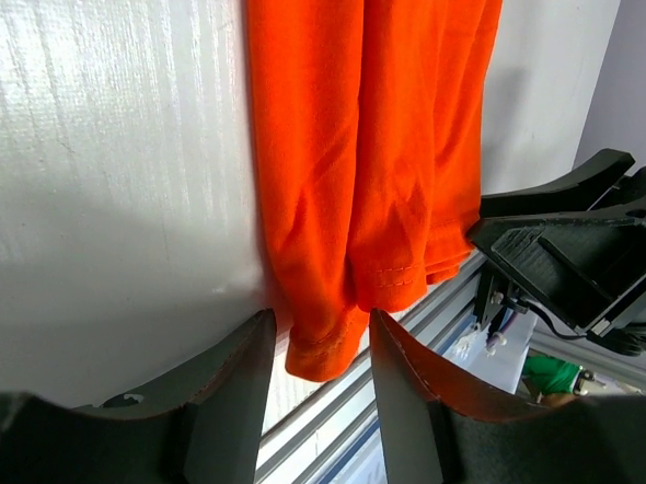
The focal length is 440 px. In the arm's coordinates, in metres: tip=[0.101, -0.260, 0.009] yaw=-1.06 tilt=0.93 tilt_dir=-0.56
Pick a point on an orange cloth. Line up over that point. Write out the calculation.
Orange cloth: pixel (367, 88)
Going straight down, the gripper lands at: (307, 312)
Error right in the picture ≈ 0.034 m
Error up in the picture ≈ 0.069 m
Picture right, in the arm's axes = (cos(yaw), sin(yaw)) = (cos(-1.06), sin(-1.06)) = (0.489, -0.872)
Picture up, in the arm's axes = (-sin(yaw), cos(yaw)) = (0.872, 0.489)
Move = error right × picture right + error up × picture up = 0.034 × (0.489, -0.872) + 0.069 × (0.872, 0.489) = (0.077, 0.004) m
New position = tip + move = (0.101, -0.260) + (0.077, 0.004) = (0.178, -0.256) m
Distance to move = √(0.077² + 0.004²) = 0.077 m
Lined up before the move (within 0.02 m)? 0.077 ≥ 0.02, so no
